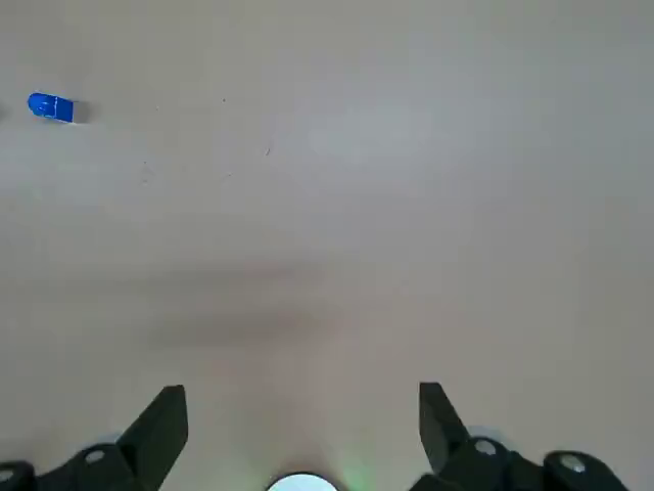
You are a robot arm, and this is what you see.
sensor-to-pixel 38,133 distance (cm): 59.9
pixel 540,95 z-depth (cm): 60.9
depth at pixel 428,431 (cm): 12.4
range to pixel 104,133 (cm): 60.1
pixel 564,234 depth (from camera) (cm): 64.1
range to pixel 167,190 (cm): 61.6
distance between pixel 167,190 and pixel 38,133 (cm): 21.0
